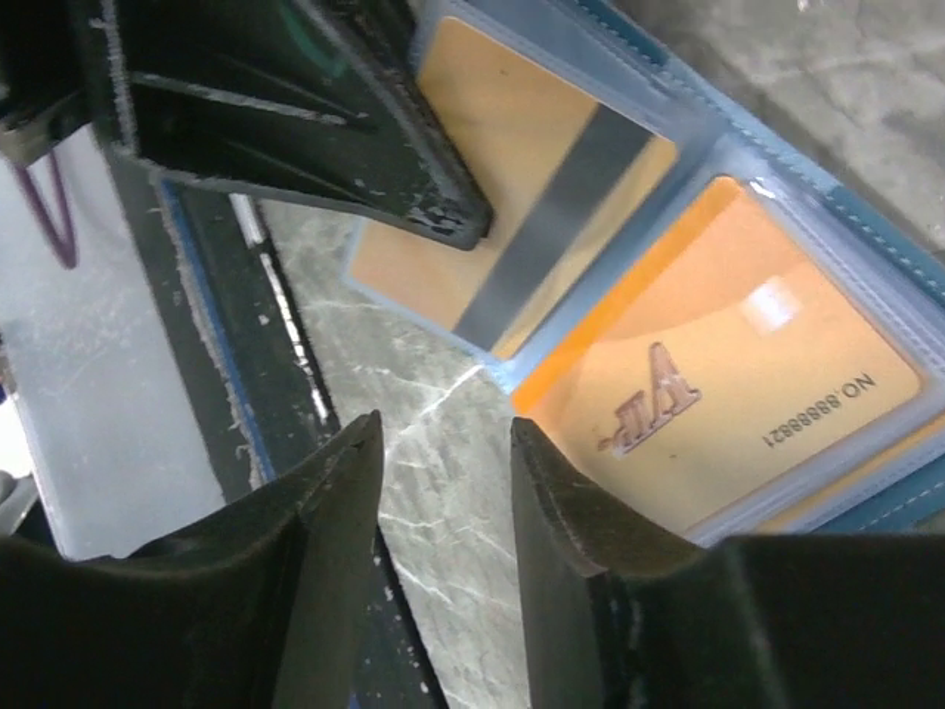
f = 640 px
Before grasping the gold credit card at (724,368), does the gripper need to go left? no
